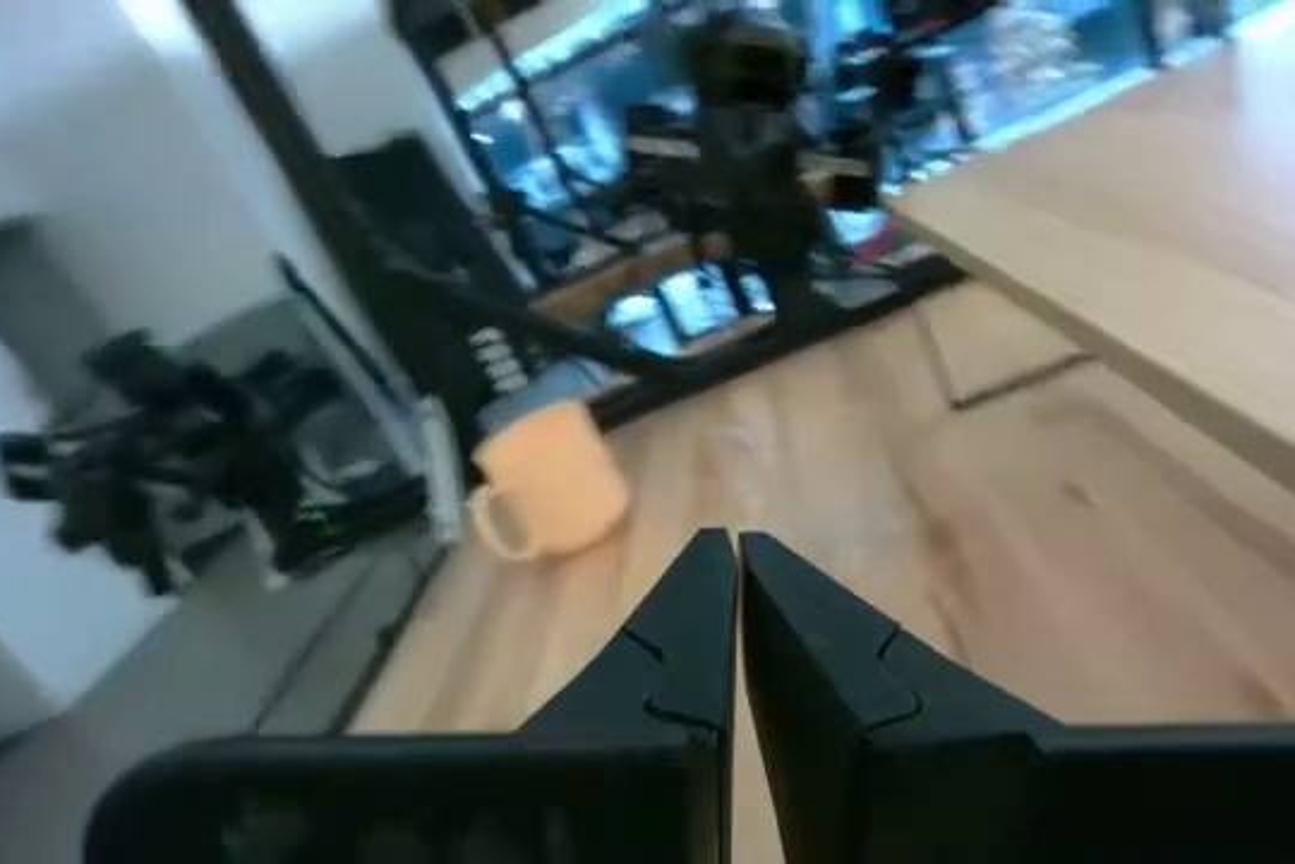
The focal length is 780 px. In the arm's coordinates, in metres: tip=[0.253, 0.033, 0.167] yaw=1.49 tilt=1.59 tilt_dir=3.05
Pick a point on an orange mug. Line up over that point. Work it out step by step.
Orange mug: at (555, 483)
Where the gripper would land: below the image
Offset right in the image ≈ -0.154 m
Offset up in the image ≈ 0.401 m
Image right, in the arm's axes = (cos(yaw), sin(yaw)) = (cos(1.49), sin(1.49)) = (0.081, 0.997)
Image up, in the arm's axes = (-sin(yaw), cos(yaw)) = (-0.997, 0.081)
Move = offset right × image right + offset up × image up = -0.154 × (0.081, 0.997) + 0.401 × (-0.997, 0.081) = (-0.412, -0.121) m
Target = tip + move = (0.253, 0.033) + (-0.412, -0.121) = (-0.159, -0.088) m
Length of the move = √((-0.412)² + (-0.121)²) = 0.429 m
Lined up before the move (within 0.02 m)? 0.429 ≥ 0.02, so no
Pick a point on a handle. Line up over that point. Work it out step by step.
Handle: at (485, 493)
Where the gripper would land: below the image
Offset right in the image ≈ -0.196 m
Offset up in the image ≈ 0.388 m
Image right, in the arm's axes = (cos(yaw), sin(yaw)) = (cos(1.49), sin(1.49)) = (0.081, 0.997)
Image up, in the arm's axes = (-sin(yaw), cos(yaw)) = (-0.997, 0.081)
Move = offset right × image right + offset up × image up = -0.196 × (0.081, 0.997) + 0.388 × (-0.997, 0.081) = (-0.403, -0.164) m
Target = tip + move = (0.253, 0.033) + (-0.403, -0.164) = (-0.150, -0.131) m
Length of the move = √((-0.403)² + (-0.164)²) = 0.435 m
Lined up before the move (within 0.02 m)? 0.435 ≥ 0.02, so no
